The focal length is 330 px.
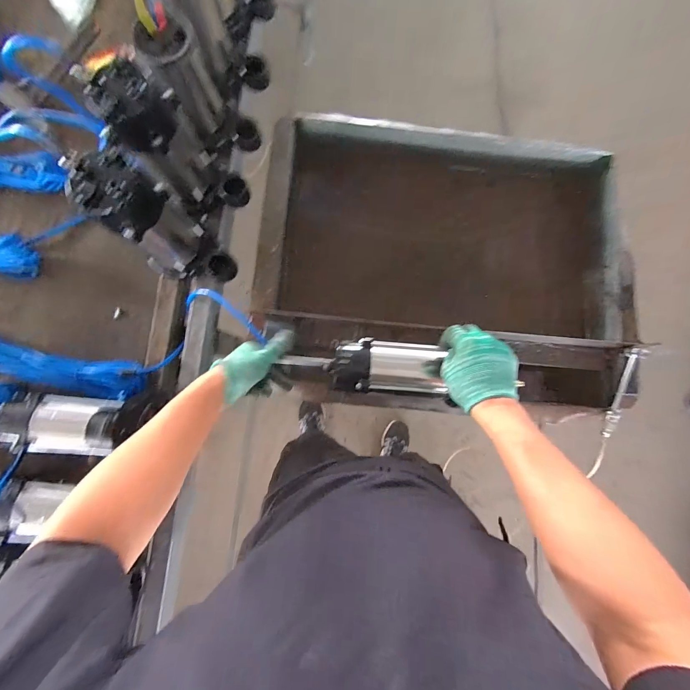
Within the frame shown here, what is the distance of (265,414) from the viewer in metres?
1.30

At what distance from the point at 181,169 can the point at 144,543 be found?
0.56 metres

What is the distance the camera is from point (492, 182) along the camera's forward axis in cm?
78.4

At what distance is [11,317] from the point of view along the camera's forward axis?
63.7 cm

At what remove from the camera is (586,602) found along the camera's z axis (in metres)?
0.30

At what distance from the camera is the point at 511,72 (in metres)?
1.95

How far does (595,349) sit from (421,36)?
212.9cm

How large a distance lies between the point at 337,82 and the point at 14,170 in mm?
1696

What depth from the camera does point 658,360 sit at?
5.158ft

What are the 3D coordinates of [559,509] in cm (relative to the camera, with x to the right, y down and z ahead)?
(22.0, 16.9, 33.8)

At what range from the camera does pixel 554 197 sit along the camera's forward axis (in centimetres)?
76.1

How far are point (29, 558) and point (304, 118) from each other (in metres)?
0.81

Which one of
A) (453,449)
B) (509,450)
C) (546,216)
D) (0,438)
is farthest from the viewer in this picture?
(453,449)

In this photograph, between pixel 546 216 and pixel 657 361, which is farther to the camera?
pixel 657 361

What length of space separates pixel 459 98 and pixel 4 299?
246.0cm

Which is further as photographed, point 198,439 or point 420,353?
point 420,353

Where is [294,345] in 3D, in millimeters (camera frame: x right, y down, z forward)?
(-97, 1, 638)

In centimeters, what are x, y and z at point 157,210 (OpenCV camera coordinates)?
(-26.8, -19.2, 47.0)

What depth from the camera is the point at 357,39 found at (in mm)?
1704

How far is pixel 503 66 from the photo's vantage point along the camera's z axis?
194.7 centimetres

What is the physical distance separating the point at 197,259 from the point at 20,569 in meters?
0.49

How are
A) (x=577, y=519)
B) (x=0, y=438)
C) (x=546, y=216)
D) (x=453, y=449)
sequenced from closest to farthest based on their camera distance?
1. (x=577, y=519)
2. (x=0, y=438)
3. (x=546, y=216)
4. (x=453, y=449)
